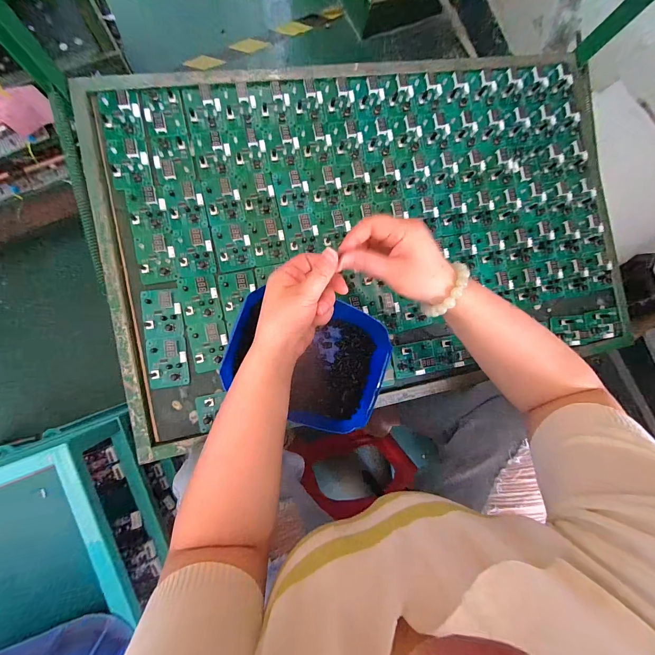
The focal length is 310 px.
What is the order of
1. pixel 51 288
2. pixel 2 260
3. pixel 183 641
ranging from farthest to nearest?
pixel 51 288, pixel 2 260, pixel 183 641

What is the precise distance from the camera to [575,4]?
85.4 cm

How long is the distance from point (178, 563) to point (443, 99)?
2.385 feet

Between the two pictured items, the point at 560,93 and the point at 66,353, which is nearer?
the point at 560,93

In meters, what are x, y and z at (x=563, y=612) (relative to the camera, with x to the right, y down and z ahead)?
(0.118, 0.142, 0.155)

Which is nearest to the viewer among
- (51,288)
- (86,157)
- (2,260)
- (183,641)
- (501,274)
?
(183,641)

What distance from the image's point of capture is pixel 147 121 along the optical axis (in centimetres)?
44.9

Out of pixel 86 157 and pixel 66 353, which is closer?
pixel 86 157

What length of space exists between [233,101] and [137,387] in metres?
0.447

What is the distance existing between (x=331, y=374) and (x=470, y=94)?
0.538m

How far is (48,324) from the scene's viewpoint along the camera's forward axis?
3.356 feet

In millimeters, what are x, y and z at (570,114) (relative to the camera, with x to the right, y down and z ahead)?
(442, -389, 564)

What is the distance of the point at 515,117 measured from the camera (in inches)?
21.60

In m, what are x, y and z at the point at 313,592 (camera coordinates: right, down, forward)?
(-0.010, 0.190, 0.222)

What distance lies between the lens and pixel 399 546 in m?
0.250

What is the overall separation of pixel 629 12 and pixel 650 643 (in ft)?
2.611

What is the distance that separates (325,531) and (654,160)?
3.619 ft

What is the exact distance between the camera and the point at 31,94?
522mm

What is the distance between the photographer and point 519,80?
551 mm

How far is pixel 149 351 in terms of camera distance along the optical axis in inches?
17.23

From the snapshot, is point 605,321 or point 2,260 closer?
point 605,321

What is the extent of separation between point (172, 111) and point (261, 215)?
0.645 feet

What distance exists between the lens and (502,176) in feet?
1.759
